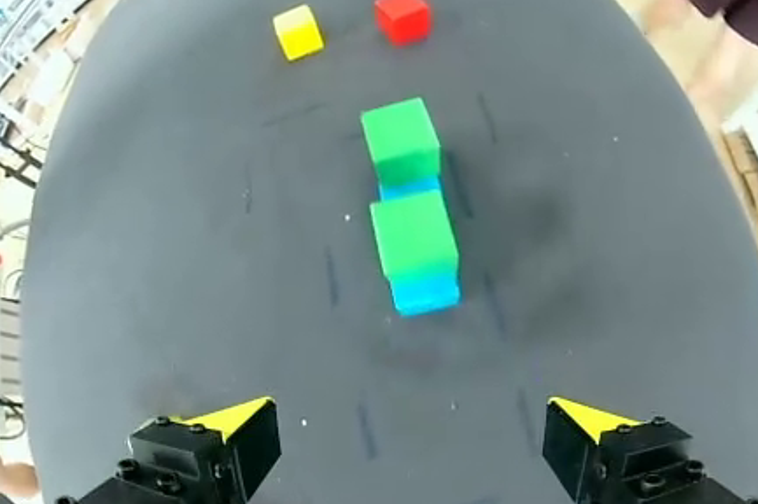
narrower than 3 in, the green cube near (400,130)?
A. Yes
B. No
A
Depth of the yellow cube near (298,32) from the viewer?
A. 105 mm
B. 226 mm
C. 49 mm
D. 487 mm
B
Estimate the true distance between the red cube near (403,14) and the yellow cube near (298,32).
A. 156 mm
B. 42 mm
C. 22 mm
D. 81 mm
D
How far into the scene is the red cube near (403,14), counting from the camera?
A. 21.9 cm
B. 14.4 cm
A
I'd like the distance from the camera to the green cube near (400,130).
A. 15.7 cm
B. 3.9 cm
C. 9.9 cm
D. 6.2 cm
A
